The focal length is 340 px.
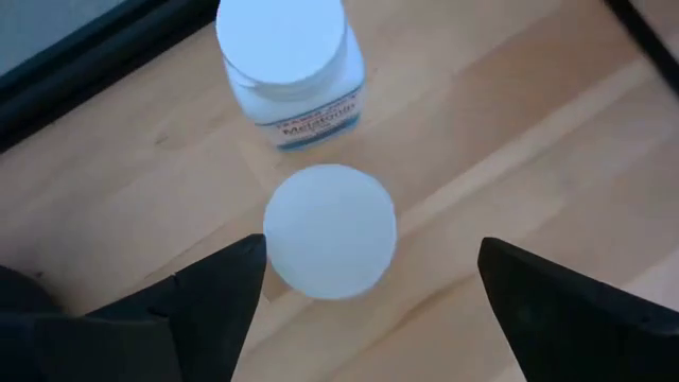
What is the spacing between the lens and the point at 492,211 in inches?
7.00

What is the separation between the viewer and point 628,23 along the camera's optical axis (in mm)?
184

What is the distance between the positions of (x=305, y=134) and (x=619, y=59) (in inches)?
6.85

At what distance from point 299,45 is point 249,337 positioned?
14.3cm

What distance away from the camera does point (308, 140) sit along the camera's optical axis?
6.52 inches

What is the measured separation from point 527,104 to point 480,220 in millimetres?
67

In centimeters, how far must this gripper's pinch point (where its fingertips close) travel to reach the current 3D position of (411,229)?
7.3

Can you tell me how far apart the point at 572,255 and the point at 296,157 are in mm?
152

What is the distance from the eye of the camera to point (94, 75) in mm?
174

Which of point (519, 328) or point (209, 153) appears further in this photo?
point (209, 153)

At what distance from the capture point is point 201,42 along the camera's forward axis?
0.185m

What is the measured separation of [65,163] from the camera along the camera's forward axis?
0.595ft

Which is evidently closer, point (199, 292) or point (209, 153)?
point (199, 292)

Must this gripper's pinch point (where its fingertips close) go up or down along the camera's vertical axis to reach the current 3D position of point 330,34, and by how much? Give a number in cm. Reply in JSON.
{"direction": "up", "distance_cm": 6.6}

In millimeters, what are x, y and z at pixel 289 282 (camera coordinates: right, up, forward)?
(-17, -29, 111)

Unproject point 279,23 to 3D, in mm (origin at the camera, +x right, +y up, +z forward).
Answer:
(-18, 50, 100)

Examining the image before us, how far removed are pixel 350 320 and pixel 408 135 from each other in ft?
0.330

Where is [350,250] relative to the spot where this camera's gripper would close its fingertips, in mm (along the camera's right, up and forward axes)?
(-7, 1, 3)

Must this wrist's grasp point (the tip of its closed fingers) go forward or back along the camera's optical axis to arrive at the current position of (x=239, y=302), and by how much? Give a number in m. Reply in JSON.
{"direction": "back", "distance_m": 0.023}

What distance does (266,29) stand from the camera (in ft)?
0.327

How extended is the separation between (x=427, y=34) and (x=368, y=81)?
0.134ft

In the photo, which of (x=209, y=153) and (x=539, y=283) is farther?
(x=209, y=153)

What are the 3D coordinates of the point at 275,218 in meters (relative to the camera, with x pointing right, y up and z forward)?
(-0.022, -0.008, 0.112)

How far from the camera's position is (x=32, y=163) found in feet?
0.595

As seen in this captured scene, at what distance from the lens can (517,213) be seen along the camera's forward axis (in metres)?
0.178
